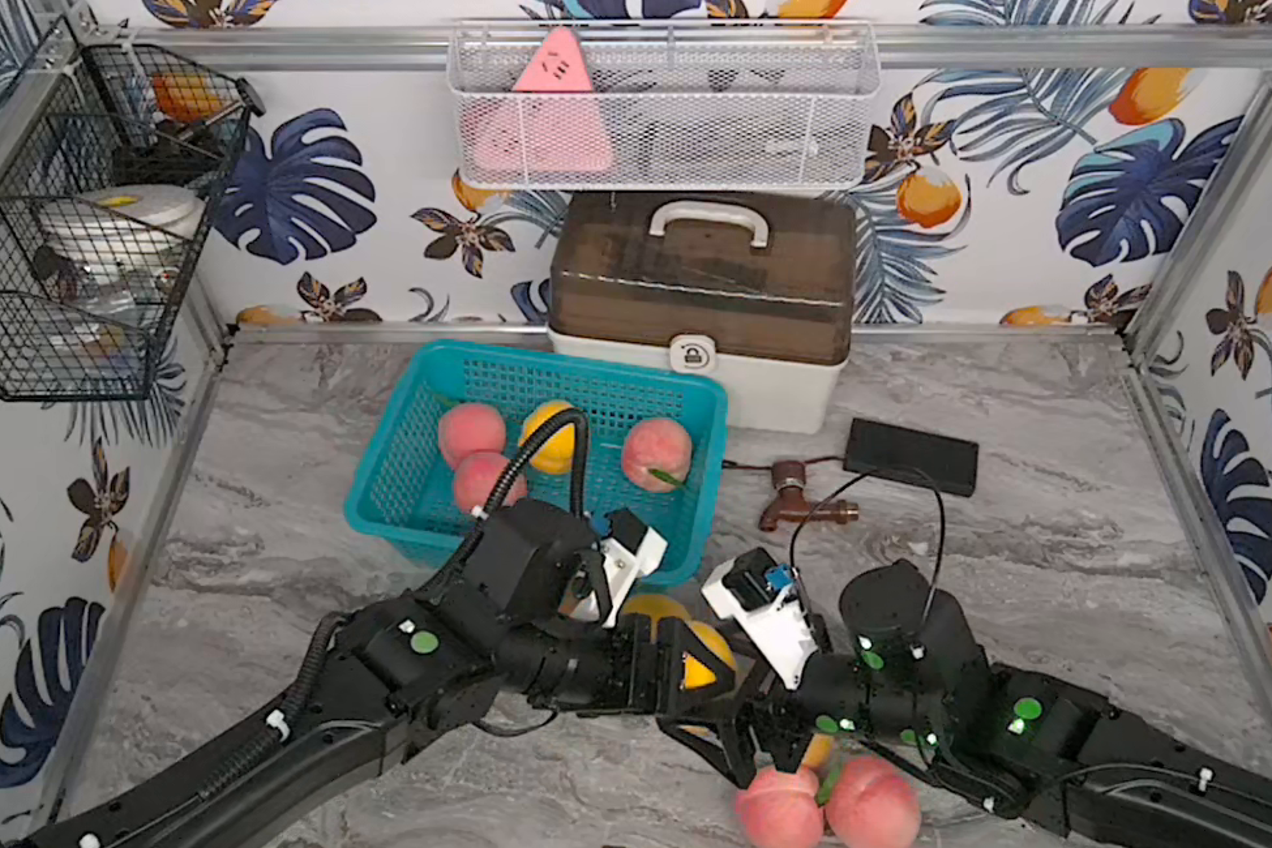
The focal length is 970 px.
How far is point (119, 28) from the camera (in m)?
0.945
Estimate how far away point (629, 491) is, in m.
1.084
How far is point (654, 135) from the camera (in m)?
0.974
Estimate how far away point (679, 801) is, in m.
0.872
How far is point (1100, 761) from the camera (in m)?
0.539
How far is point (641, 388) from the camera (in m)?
1.070
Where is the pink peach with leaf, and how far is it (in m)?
(474, 427), 1.056 m
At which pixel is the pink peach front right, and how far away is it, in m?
(872, 810), 0.800 m
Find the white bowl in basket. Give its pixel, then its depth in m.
(129, 239), 0.816 m
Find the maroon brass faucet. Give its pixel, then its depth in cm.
(791, 478), 106.9 cm
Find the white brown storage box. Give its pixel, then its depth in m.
(752, 283), 1.095 m
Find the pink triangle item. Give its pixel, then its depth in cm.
(551, 123), 90.5 cm
